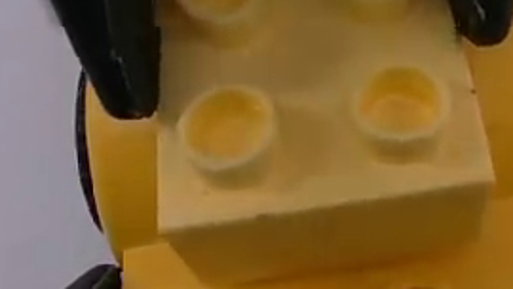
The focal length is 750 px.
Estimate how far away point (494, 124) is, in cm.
8.9
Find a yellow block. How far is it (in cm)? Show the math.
Pixel: (325, 145)
Edge pixels: (158, 113), (469, 70)
Size in the image = √((469 - 158)² + (113 - 70)²) = 314 px
True size ≈ 3.3 cm
Depth = focal length × true size / size in the image = 750 × 3.3 / 314 = 7.9 cm
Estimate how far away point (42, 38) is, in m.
0.131
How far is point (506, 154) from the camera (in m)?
0.090
